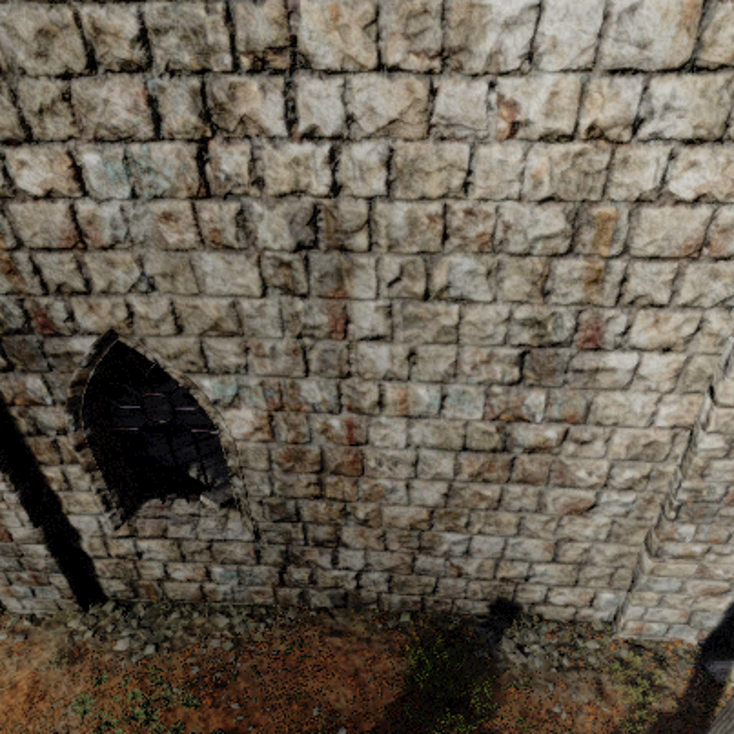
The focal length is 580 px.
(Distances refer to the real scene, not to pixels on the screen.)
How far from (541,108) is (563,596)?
6.32 m

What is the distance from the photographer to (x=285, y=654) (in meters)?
8.01

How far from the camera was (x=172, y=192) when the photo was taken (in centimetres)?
555

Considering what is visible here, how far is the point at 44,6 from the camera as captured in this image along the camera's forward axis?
4861 millimetres

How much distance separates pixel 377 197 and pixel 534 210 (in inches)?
53.9

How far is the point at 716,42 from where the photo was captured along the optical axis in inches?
179

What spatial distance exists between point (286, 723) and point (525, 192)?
22.7ft

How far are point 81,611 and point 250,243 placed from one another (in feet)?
22.3

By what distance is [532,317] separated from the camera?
5.82 m

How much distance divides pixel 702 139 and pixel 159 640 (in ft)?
29.5

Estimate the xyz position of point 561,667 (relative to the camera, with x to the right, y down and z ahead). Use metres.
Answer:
(2.73, 4.21, 7.56)

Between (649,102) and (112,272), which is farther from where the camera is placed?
(112,272)

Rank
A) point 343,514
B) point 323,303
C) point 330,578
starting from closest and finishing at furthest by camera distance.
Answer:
point 323,303 < point 343,514 < point 330,578

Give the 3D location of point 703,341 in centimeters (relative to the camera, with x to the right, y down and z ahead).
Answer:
(330, -21, 574)

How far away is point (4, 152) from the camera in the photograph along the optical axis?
216 inches

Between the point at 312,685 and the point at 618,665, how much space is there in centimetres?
423

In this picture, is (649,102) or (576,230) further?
(576,230)

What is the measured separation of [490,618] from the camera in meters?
8.34

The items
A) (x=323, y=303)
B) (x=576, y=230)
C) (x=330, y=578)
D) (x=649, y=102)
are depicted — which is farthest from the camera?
(x=330, y=578)

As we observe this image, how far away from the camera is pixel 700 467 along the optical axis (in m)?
6.18

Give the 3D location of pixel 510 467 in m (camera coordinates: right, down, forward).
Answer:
(1.73, 1.23, 6.84)

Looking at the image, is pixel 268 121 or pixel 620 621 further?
pixel 620 621

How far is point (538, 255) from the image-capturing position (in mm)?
5500
